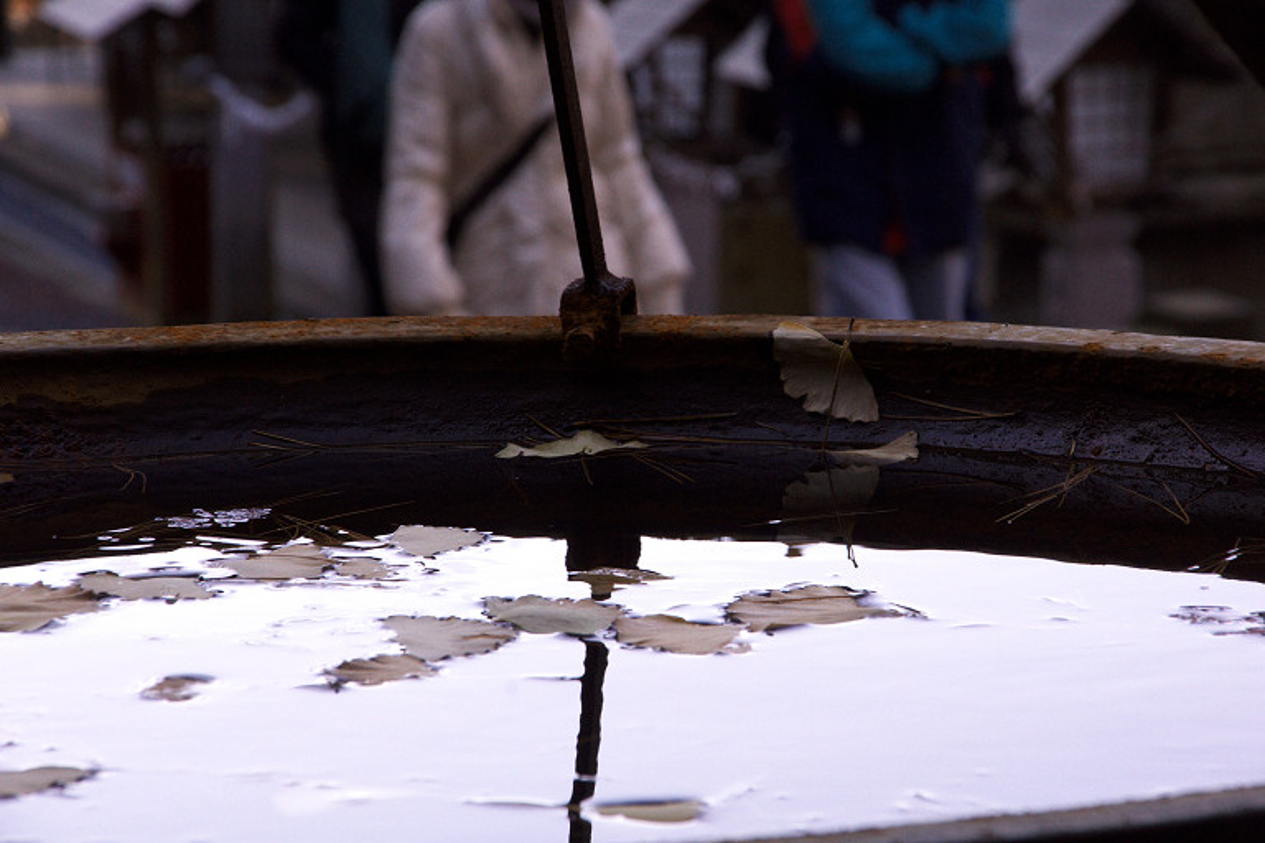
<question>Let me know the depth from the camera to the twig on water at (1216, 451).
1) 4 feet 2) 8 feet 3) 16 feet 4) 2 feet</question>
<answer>1)</answer>
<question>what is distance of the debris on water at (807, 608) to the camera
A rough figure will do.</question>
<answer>4 feet</answer>
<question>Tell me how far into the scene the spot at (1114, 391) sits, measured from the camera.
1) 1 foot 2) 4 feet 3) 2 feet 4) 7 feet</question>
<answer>2)</answer>
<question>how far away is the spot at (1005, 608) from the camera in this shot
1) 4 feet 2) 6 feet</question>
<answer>1)</answer>
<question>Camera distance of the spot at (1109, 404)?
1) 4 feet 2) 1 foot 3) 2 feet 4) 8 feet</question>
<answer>1)</answer>
